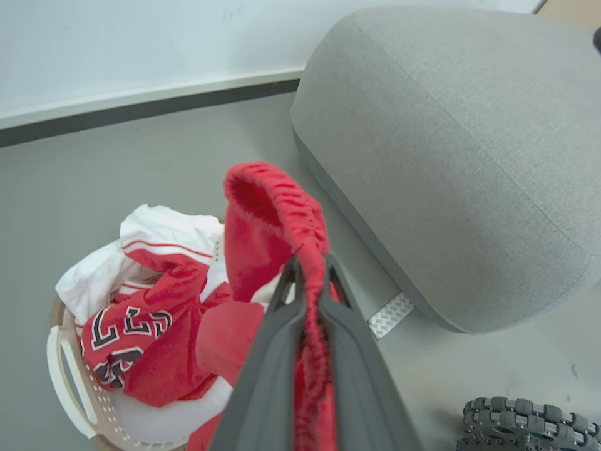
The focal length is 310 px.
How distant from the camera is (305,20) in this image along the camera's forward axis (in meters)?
0.727

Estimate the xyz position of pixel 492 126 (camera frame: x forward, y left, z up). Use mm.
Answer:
(404, -256, 133)

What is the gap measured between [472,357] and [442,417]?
147 millimetres

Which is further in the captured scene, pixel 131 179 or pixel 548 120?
pixel 131 179

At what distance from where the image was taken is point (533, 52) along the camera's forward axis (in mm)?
523

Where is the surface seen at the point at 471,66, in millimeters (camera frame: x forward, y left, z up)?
(450, -253, 236)

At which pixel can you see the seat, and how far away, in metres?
(467, 157), 0.404 metres

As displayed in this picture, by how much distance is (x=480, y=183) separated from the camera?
0.397 meters

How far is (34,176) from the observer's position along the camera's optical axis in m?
0.543

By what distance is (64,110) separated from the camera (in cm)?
56.2

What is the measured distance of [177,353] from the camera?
37.1cm

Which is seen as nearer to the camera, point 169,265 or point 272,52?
point 169,265

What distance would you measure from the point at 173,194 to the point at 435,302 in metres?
0.524

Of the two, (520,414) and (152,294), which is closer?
(152,294)

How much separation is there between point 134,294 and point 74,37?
0.451 m

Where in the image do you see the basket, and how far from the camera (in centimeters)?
[69, 388], 27.2 centimeters

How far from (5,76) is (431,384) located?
0.898m

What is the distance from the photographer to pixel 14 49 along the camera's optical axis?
1.502 feet

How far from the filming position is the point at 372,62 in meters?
0.466

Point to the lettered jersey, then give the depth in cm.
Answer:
[124, 326], 33.2 cm
